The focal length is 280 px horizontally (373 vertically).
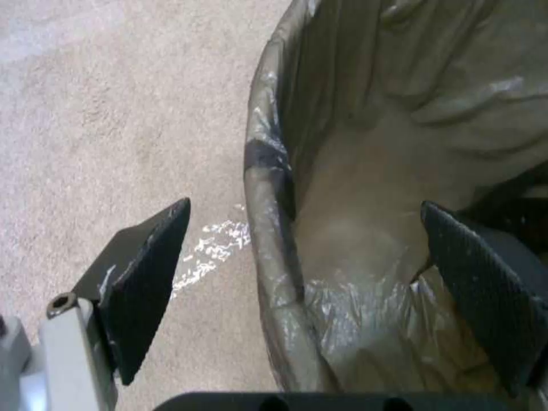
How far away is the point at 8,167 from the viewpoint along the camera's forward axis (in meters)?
0.47

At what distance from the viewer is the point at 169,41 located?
49.5cm

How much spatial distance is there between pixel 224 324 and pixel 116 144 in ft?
1.24

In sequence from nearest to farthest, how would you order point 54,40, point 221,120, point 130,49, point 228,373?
point 228,373 < point 221,120 < point 130,49 < point 54,40

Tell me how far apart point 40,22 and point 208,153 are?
62.3 cm

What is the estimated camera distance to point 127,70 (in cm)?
51.0

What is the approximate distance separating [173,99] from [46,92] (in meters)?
0.34

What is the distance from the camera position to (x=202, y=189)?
0.42 m

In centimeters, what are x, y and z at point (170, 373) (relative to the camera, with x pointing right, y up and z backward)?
(-14.3, -16.9, -37.8)

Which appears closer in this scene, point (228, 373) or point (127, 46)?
point (228, 373)

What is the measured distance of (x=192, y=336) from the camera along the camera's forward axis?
403 millimetres

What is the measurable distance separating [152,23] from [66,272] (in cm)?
35.6

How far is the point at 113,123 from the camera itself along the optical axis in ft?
1.83

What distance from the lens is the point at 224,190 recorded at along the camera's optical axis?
1.342 ft

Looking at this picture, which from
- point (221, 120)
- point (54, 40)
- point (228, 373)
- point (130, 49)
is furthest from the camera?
point (54, 40)

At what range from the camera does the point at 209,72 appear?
0.47 meters

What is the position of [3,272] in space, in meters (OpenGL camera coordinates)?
(-0.387, -0.068, -0.392)

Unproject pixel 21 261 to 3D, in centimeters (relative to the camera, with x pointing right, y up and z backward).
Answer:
(-37.4, -5.9, -40.5)

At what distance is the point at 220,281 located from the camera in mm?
392

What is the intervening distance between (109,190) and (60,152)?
117mm

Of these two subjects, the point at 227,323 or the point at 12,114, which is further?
the point at 12,114

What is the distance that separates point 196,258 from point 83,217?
0.22 meters
